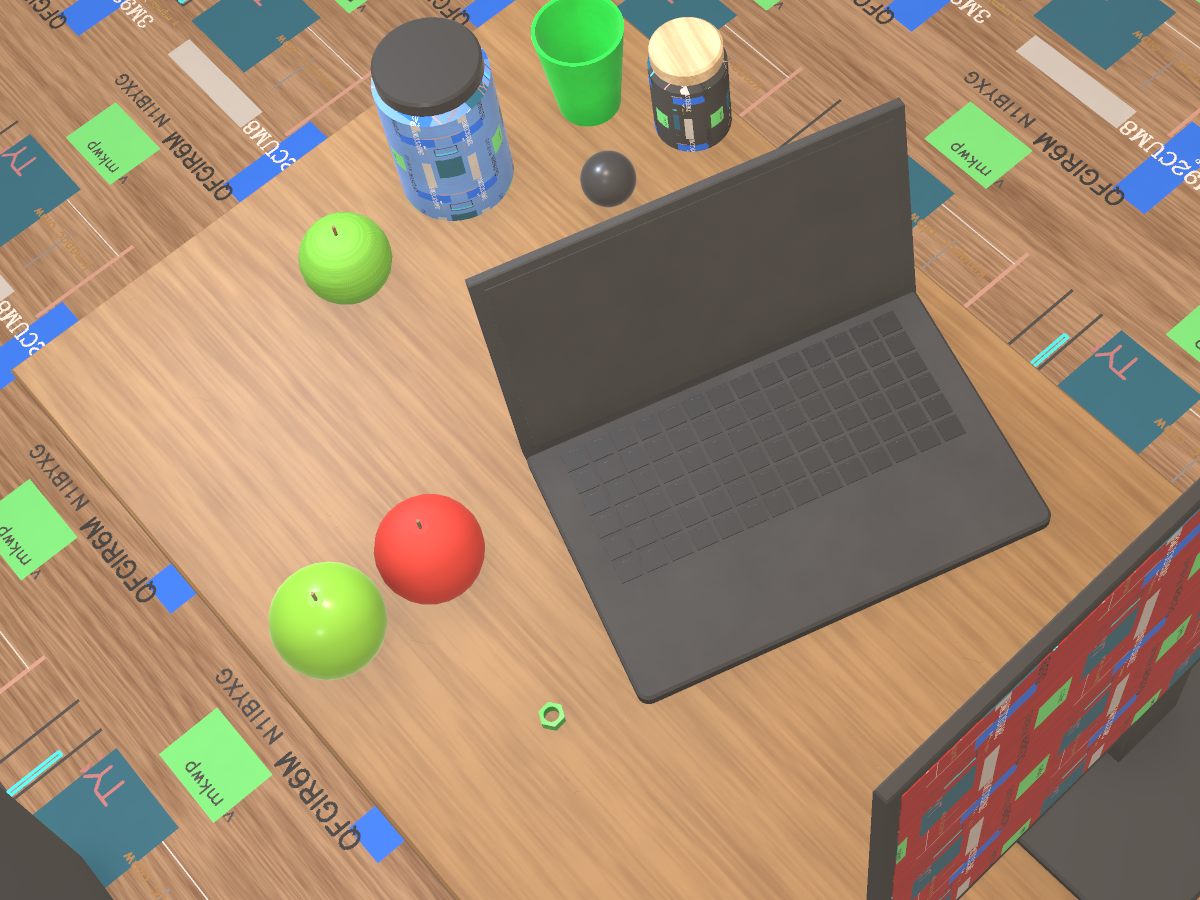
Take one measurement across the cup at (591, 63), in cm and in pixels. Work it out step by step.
Physical size ≈ 6.1 cm
Opposite edges: (541, 63), (621, 63)
Apparent size = 621 - 541 = 80 px
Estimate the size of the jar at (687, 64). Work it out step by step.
Physical size ≈ 10.5 cm
Opposite edges: (684, 17), (693, 151)
Apparent size = √((693 - 684)² + (151 - 17)²) = 134 px
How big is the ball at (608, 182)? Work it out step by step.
Physical size ≈ 4.2 cm
Opposite edges: (608, 150), (608, 206)
Apparent size = 206 - 150 = 56 px
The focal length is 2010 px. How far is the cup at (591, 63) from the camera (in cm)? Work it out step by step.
Distance = focal length · physical size / apparent size = 2010 · 6.1 / 80 = 153.3 cm
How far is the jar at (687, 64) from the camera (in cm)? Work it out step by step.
Distance = focal length · physical size / apparent size = 2010 · 10.5 / 134 = 157.5 cm
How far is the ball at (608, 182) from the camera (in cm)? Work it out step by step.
Distance = focal length · physical size / apparent size = 2010 · 4.2 / 56 = 150.8 cm
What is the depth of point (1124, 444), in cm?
140.2
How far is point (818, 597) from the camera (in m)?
1.360
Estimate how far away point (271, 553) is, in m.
1.431
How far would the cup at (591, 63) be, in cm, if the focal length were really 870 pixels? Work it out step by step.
Distance = focal length · physical size / apparent size = 870 · 6.1 / 80 = 66.3 cm
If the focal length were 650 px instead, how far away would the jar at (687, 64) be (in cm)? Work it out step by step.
Distance = focal length · physical size / apparent size = 650 · 10.5 / 134 = 50.9 cm
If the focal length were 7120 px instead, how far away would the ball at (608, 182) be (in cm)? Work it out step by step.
Distance = focal length · physical size / apparent size = 7120 · 4.2 / 56 = 534.0 cm
